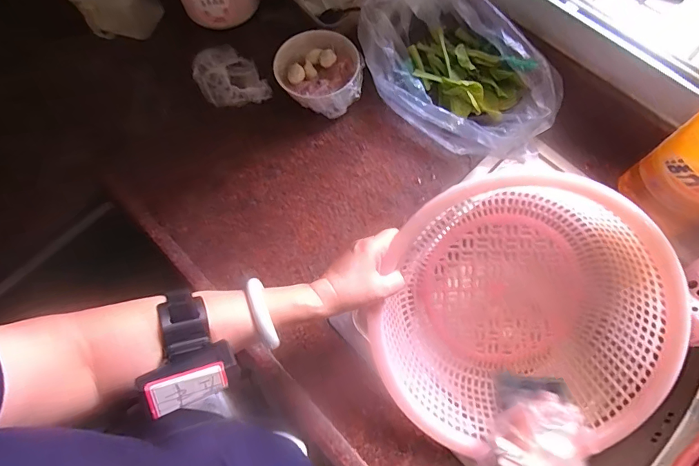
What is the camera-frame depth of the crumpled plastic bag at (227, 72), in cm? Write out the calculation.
Opposite edges: (193, 80), (267, 80)
Physical span across the view ≈ 11.3 cm
Span in the image = 267 − 193 = 74 px
Focal length ≈ 420 px
Depth = focal length × physical span / span in the image = 420 × 11.3 / 74 = 64.1 cm
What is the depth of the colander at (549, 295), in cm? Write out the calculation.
Opposite edges: (367, 313), (691, 311)
Physical span across the view ≈ 37.5 cm
Span in the image = √((691 − 367)² + (313 − 311)²) = 324 px
Depth = focal length × physical span / span in the image = 420 × 37.5 / 324 = 48.6 cm
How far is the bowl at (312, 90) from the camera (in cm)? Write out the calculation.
Opposite edges: (273, 73), (363, 73)
Physical span across the view ≈ 13.6 cm
Span in the image = 363 − 273 = 90 px
Depth = focal length × physical span / span in the image = 420 × 13.6 / 90 = 63.5 cm
